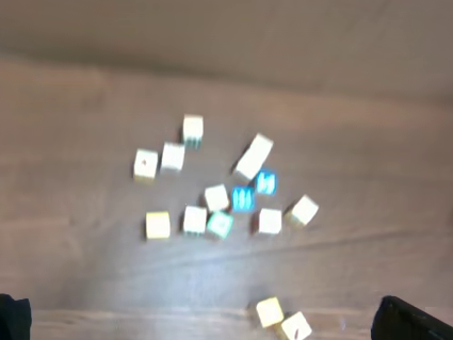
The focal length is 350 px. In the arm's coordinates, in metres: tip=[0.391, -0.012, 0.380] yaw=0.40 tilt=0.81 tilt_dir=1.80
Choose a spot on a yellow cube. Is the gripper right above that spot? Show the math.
Yellow cube: pixel (270, 313)
Where the gripper would land: (132, 315)
Gap right in the picture ≈ 0.178 m
Gap up in the picture ≈ 0.003 m
Picture right, in the arm's axes = (cos(yaw), sin(yaw)) = (cos(0.40), sin(0.40)) = (0.921, 0.389)
Picture up, in the arm's axes = (-sin(yaw), cos(yaw)) = (-0.389, 0.921)
Move = gap right × picture right + gap up × picture up = 0.178 × (0.921, 0.389) + 0.003 × (-0.389, 0.921) = (0.163, 0.072) m
Goal = tip + move = (0.391, -0.012) + (0.163, 0.072) = (0.554, 0.060) m
Distance to move = √(0.163² + 0.072²) = 0.178 m
Lined up (within 0.02 m)? 0.178 ≥ 0.02, so no
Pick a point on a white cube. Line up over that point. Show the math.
White cube: pixel (215, 192)
Where the gripper would land: (132, 315)
Gap right in the picture ≈ 0.106 m
Gap up in the picture ≈ 0.167 m
Picture right, in the arm's axes = (cos(yaw), sin(yaw)) = (cos(0.40), sin(0.40)) = (0.921, 0.389)
Picture up, in the arm's axes = (-sin(yaw), cos(yaw)) = (-0.389, 0.921)
Move = gap right × picture right + gap up × picture up = 0.106 × (0.921, 0.389) + 0.167 × (-0.389, 0.921) = (0.033, 0.195) m
Goal = tip + move = (0.391, -0.012) + (0.033, 0.195) = (0.424, 0.183) m
Distance to move = √(0.033² + 0.195²) = 0.198 m
Lined up before moving (within 0.02 m)? 0.198 ≥ 0.02, so no
